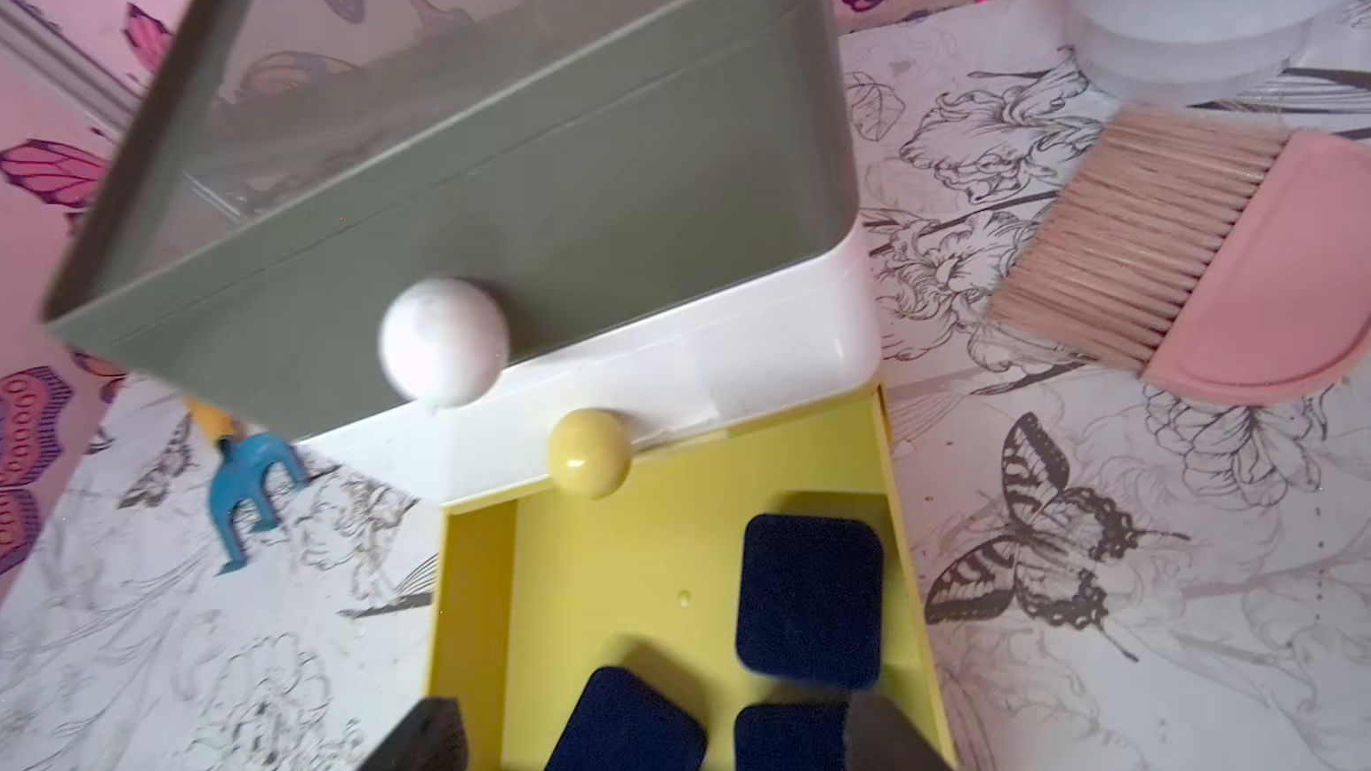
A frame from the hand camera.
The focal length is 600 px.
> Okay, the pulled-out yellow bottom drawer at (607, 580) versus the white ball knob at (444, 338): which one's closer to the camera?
The white ball knob.
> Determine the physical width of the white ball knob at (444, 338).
Around 1.1 inches.
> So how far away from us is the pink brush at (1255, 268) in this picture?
Around 9.2 inches.
